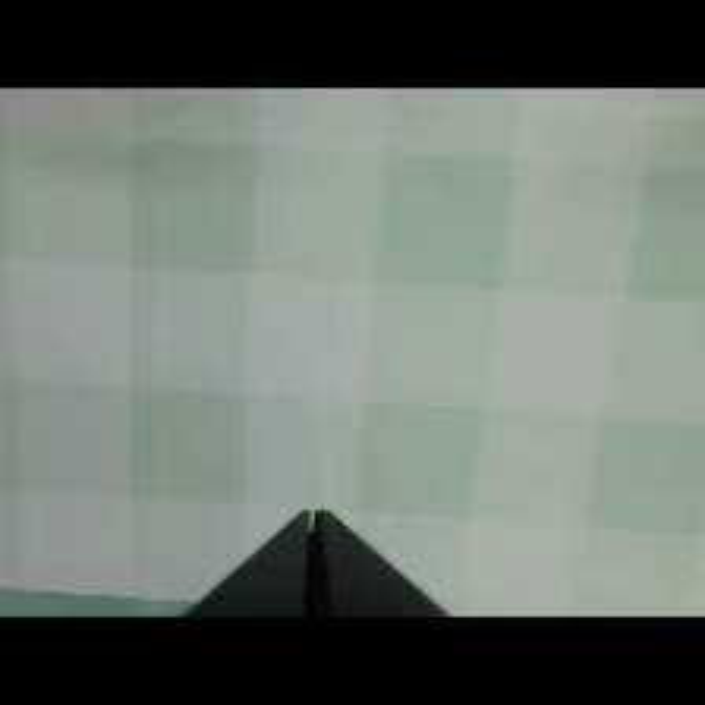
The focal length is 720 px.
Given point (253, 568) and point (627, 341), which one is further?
point (627, 341)

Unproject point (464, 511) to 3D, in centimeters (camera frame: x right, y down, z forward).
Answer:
(5.7, 4.3, 26.0)

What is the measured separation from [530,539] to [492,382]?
61 mm

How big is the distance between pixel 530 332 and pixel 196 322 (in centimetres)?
11.3

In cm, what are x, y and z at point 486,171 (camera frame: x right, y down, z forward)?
(5.8, -7.1, 23.3)

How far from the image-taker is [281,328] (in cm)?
24.6

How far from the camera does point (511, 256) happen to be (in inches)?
9.32

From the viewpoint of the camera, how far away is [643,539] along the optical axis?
26.0 centimetres

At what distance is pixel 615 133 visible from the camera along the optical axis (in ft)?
0.750

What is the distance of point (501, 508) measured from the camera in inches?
10.22

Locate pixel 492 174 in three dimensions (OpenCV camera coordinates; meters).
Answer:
(0.060, -0.070, 0.233)

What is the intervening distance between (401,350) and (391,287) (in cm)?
2.2

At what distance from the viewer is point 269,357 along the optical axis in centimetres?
24.8

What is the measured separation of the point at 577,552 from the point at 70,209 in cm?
21.4

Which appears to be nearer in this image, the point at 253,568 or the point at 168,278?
the point at 253,568

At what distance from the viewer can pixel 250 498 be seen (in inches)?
10.29

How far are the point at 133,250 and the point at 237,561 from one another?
0.388ft

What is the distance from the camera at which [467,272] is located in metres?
0.239

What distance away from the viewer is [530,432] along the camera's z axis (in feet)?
0.827

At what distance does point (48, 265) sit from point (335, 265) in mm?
96
